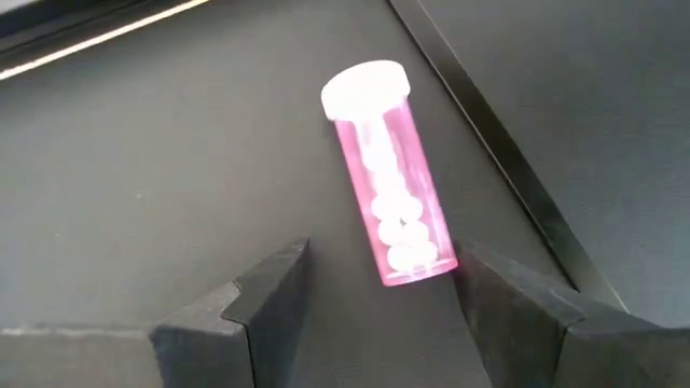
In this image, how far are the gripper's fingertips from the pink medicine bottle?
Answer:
22mm
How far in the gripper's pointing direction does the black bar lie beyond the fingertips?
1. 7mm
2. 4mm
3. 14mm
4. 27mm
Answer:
4. 27mm
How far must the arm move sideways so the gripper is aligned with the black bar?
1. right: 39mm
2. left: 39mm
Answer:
1. right: 39mm
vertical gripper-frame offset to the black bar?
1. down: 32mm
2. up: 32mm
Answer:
2. up: 32mm
